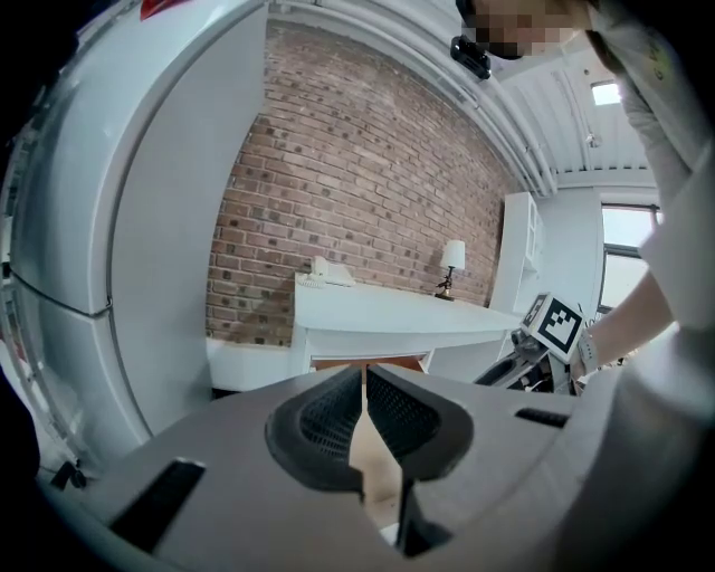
For pixel (237,149) versus pixel (284,144), closer to the camera is pixel (237,149).
Seen from the camera, pixel (463,171) lies at a depth of 107.0 cm.
In this image, the depth of pixel (246,383) is roughly 69.5 cm.
The estimated depth of pixel (348,239) from the camera is 82.0 cm.
distance from pixel (284,144) to pixel (491,256) is roughly 182.8 cm
The camera is separated from pixel (491,256) by 137.8 cm.
The camera sees pixel (415,360) at a depth of 40.8 cm.
